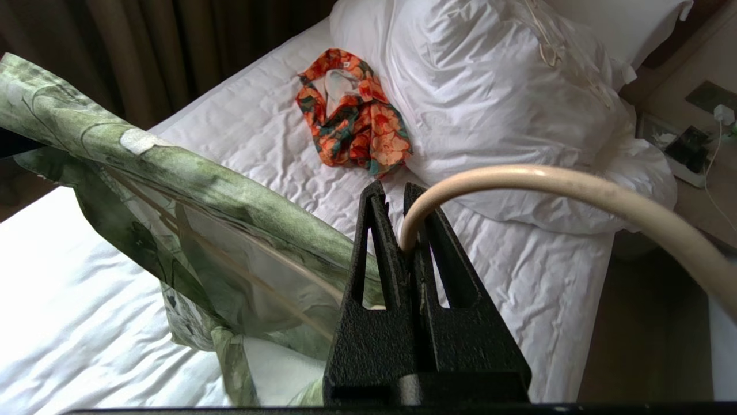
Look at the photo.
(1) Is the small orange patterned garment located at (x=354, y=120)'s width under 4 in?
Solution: no
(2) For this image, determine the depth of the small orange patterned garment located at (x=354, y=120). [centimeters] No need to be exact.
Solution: 94 cm
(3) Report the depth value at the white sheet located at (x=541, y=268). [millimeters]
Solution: 928 mm
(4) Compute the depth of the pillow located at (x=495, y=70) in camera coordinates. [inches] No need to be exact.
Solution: 34 in
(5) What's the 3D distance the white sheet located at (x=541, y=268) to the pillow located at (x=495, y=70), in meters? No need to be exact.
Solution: 0.49 m
